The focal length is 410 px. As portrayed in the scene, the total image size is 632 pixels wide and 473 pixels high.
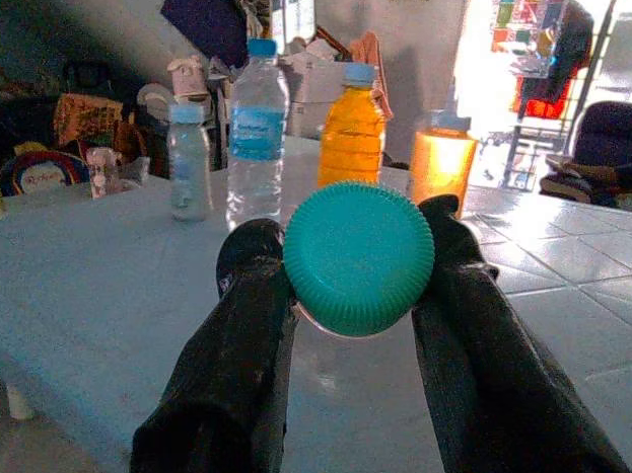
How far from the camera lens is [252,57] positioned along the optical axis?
1.361 feet

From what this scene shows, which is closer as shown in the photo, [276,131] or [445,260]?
[445,260]

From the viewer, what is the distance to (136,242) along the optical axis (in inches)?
17.17

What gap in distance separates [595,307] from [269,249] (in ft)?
1.37

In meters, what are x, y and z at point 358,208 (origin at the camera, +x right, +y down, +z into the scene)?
(0.009, -0.006, 0.087)

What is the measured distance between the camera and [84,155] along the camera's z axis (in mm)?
1519

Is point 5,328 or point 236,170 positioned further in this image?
point 236,170

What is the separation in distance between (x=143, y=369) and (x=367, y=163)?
251mm

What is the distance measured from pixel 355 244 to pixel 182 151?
431 mm

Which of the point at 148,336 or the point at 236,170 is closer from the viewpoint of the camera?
the point at 148,336

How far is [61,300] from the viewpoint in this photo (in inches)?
12.94

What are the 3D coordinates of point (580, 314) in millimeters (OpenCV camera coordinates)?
(248, 73, 379)

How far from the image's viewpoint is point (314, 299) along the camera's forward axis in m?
0.08

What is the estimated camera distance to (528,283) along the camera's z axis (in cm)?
43.1

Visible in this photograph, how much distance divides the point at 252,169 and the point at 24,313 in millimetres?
236

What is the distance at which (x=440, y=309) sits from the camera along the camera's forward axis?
7.6cm

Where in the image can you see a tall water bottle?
(255, 131)

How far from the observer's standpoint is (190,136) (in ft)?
1.54
